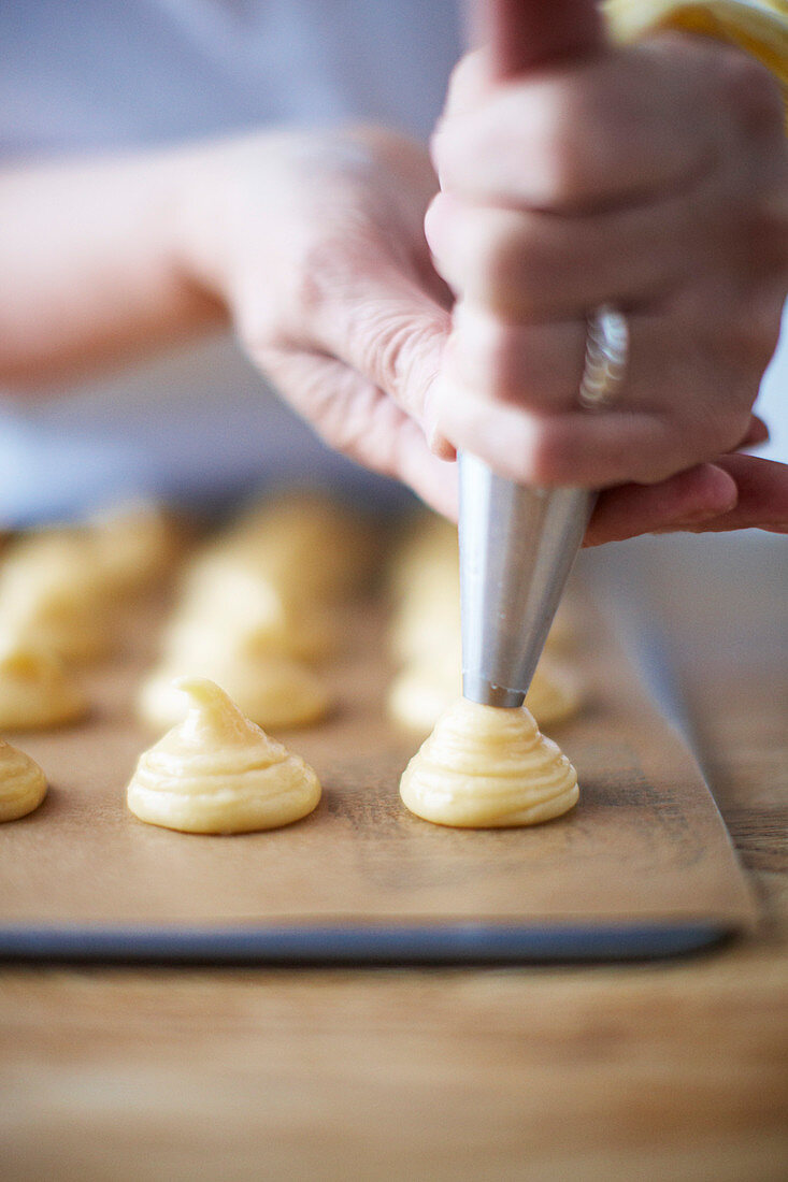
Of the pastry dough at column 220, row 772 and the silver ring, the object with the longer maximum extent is the pastry dough.
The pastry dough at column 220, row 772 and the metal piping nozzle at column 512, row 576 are 8.4 centimeters apart.
